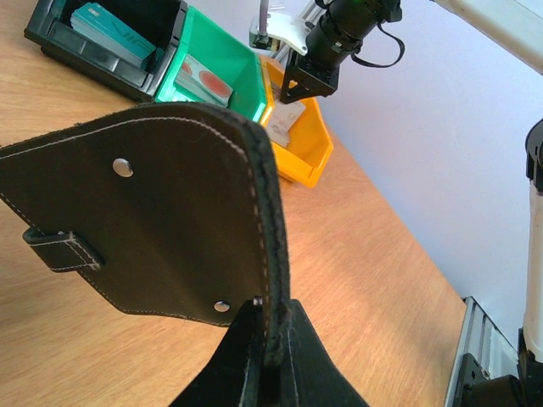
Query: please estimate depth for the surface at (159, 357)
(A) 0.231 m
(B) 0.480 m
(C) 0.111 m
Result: (A) 0.231 m
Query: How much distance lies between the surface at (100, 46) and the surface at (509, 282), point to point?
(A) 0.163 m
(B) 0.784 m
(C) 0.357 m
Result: (B) 0.784 m
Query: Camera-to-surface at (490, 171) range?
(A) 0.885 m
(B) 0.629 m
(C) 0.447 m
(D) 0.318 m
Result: (B) 0.629 m
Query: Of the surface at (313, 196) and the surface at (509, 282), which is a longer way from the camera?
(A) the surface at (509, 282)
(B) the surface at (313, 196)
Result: (A) the surface at (509, 282)
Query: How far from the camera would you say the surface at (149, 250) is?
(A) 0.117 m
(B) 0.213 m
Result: (A) 0.117 m
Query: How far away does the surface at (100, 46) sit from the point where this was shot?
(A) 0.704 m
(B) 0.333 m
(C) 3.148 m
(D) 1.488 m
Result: (B) 0.333 m
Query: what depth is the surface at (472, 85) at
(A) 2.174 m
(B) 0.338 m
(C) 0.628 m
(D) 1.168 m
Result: (C) 0.628 m
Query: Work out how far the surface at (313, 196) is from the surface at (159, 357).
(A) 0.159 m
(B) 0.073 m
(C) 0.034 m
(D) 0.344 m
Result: (D) 0.344 m
